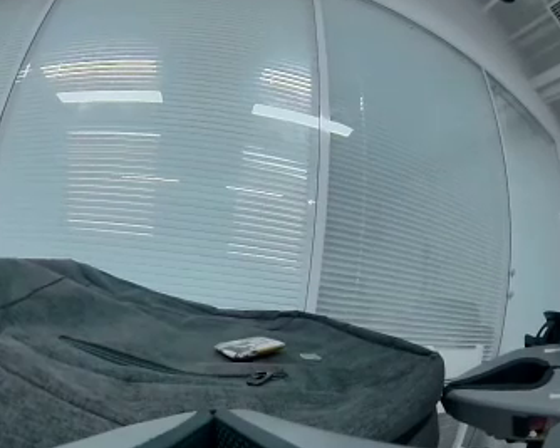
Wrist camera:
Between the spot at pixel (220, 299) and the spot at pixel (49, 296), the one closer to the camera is the spot at pixel (49, 296).
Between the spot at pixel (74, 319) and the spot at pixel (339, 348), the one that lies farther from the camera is the spot at pixel (339, 348).
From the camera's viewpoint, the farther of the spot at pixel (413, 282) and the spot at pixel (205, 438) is the spot at pixel (413, 282).
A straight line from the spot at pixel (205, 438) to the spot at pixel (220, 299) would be 0.64 meters long.
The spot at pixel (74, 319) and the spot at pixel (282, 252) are 0.65 meters apart.
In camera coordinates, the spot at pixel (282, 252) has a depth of 0.77 meters.
